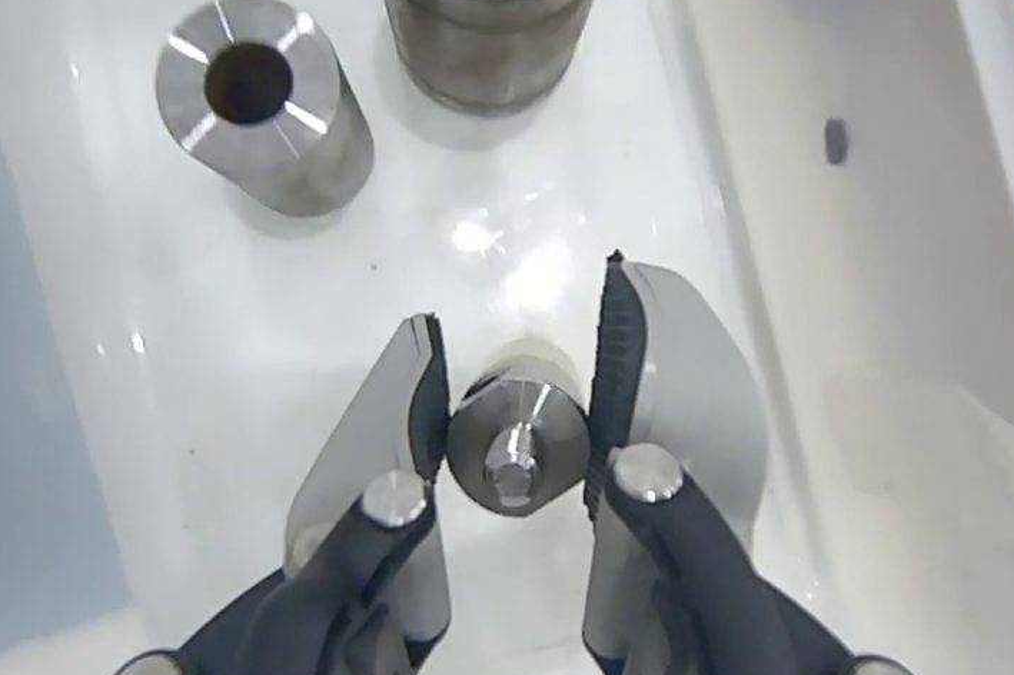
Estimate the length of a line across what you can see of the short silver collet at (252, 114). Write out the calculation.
True size ≈ 3.7 cm
Opposite edges: (181, 147), (344, 73)
Apparent size = √((344 − 181)² + (147 − 73)²) = 179 px
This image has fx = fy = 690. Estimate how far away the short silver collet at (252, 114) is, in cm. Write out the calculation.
Distance from the camera = focal length × true size ÷ apparent size = 690 × 3.7 ÷ 179 = 14.3 cm
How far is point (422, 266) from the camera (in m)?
0.20
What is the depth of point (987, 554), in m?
0.13
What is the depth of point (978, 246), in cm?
11.5
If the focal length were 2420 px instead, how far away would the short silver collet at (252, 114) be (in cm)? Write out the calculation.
Distance from the camera = focal length × true size ÷ apparent size = 2420 × 3.7 ÷ 179 = 50.0 cm
